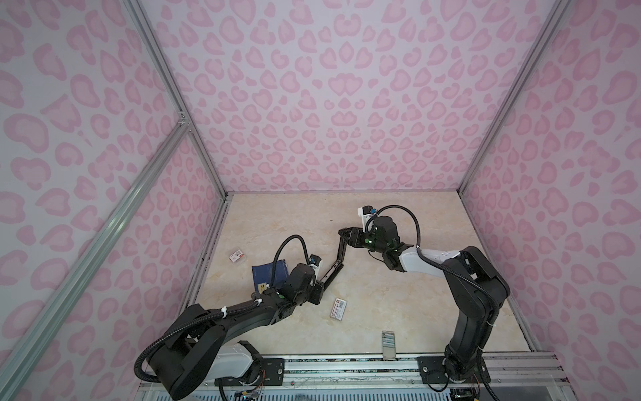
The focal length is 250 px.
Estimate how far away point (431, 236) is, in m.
1.07
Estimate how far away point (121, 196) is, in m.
0.67
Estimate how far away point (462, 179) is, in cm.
122.1
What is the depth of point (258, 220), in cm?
112.4
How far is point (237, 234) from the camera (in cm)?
107.3
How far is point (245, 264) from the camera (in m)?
0.98
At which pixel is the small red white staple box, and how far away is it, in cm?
(237, 255), 97.2 cm
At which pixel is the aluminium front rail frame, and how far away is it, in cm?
(319, 378), 73.8 cm
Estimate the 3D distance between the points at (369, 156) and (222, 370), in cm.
92.0
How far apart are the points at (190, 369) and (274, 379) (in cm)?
40.5
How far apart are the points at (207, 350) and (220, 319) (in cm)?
6.2
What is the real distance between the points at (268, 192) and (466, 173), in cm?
96.6
